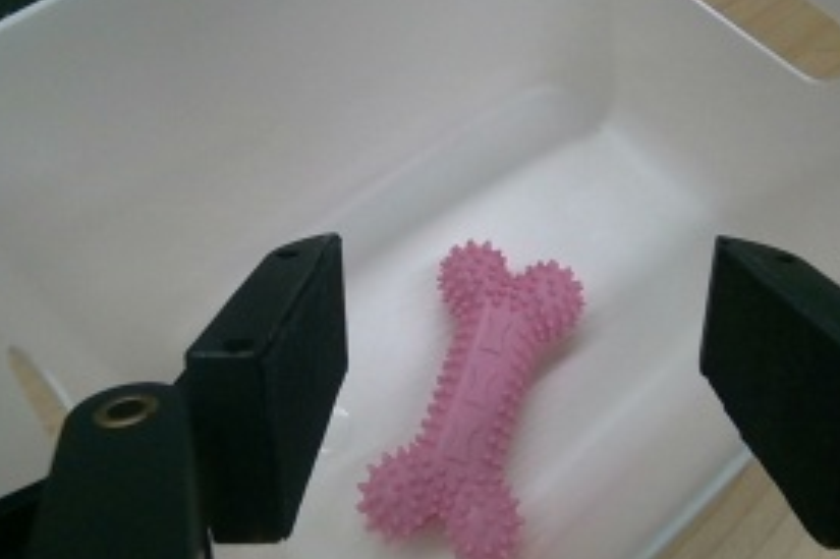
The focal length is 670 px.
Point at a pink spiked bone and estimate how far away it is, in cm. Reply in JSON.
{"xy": [441, 478], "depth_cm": 22.3}
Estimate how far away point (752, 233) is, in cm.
28.7
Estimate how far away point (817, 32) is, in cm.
36.8
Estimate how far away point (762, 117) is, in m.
0.258
